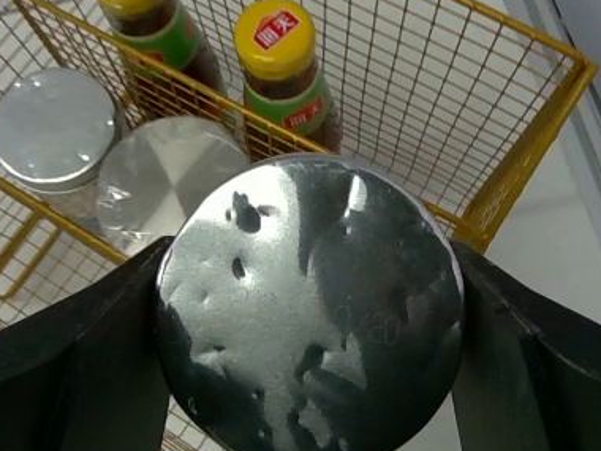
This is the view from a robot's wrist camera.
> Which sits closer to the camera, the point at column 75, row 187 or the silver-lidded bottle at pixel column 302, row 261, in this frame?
Pretty sure it's the silver-lidded bottle at pixel column 302, row 261.
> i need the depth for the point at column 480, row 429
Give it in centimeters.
Around 11.3cm.
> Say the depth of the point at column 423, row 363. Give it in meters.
Somewhere near 0.109m.
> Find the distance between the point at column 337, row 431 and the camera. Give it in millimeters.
108mm, roughly.
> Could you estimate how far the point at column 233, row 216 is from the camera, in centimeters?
I'd say 11.5cm.
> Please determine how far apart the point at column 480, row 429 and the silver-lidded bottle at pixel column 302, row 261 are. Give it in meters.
My estimate is 0.043m.
